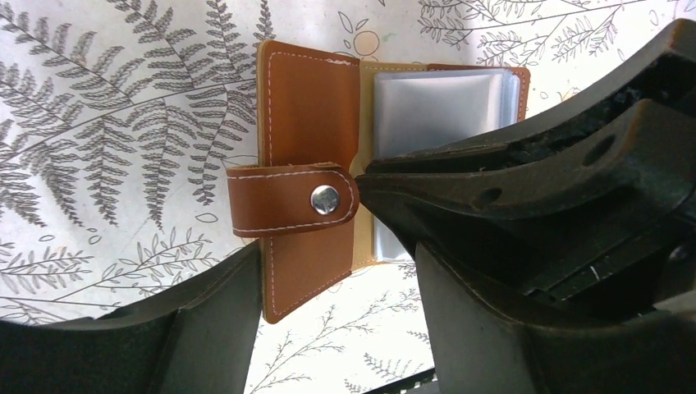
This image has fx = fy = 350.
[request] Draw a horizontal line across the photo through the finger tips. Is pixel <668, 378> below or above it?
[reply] In the photo, pixel <668, 378> is below the finger tips.
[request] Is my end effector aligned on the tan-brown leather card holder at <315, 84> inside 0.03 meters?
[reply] No
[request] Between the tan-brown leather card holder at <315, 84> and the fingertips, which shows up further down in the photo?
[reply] In the photo, the fingertips appear further down.
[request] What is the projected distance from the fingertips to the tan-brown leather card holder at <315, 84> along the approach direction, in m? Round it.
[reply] The along-axis distance from the fingertips to the tan-brown leather card holder at <315, 84> works out to 0.04 meters.
